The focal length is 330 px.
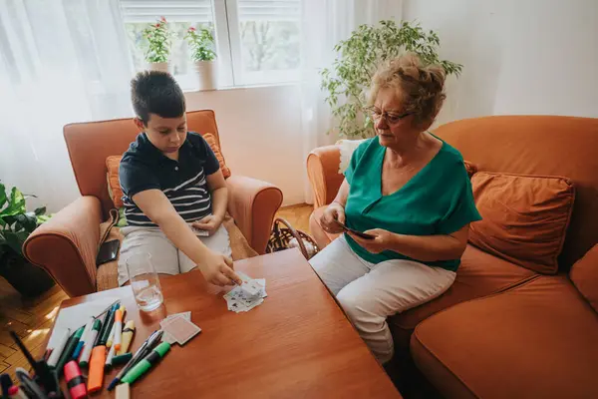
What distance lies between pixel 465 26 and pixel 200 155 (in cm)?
182

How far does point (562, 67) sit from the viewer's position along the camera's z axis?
5.24ft

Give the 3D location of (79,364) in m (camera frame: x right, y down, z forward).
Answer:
(-0.48, 0.36, 0.72)

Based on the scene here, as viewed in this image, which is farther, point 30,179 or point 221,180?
point 30,179

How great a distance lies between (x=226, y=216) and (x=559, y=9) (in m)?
1.85

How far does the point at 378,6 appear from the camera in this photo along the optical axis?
8.09ft

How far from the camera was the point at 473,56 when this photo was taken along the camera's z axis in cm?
205

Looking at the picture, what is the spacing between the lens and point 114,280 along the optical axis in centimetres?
121

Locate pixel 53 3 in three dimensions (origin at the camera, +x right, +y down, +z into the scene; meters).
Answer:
(-1.40, -1.12, 1.89)

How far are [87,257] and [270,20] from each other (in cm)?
209

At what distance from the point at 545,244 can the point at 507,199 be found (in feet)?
0.65

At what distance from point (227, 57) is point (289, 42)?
51cm

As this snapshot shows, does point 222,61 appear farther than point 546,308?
Yes

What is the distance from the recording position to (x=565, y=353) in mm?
822

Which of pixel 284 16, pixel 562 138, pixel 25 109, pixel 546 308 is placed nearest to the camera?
pixel 546 308

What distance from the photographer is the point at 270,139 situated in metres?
2.69

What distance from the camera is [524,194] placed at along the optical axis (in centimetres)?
121

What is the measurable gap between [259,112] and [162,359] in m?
2.10

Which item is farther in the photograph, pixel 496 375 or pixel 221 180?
pixel 221 180

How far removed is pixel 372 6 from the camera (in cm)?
245

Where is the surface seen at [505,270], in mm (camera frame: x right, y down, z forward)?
(740, 255, 1188)

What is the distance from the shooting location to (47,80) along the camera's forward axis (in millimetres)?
1997

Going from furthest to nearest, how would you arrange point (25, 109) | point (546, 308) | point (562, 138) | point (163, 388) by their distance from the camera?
1. point (25, 109)
2. point (562, 138)
3. point (546, 308)
4. point (163, 388)
